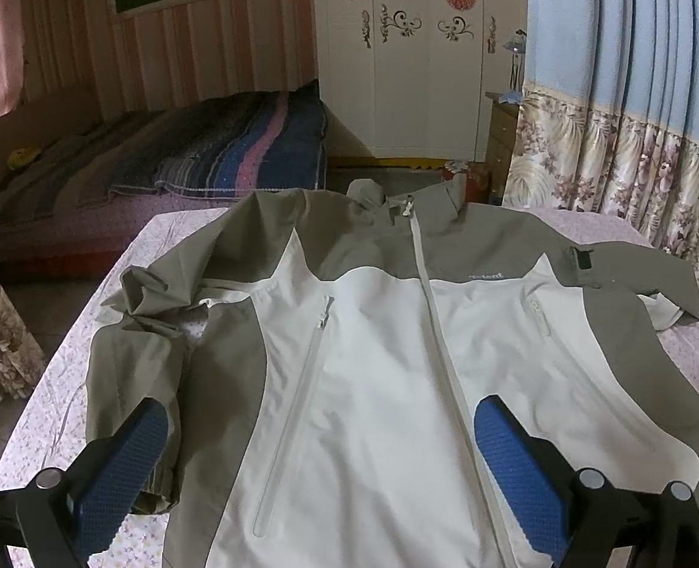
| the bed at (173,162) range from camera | 1.4 m |
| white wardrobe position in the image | (415,41) |
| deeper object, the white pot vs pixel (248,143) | white pot not found |
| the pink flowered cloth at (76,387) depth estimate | 0.3 m |
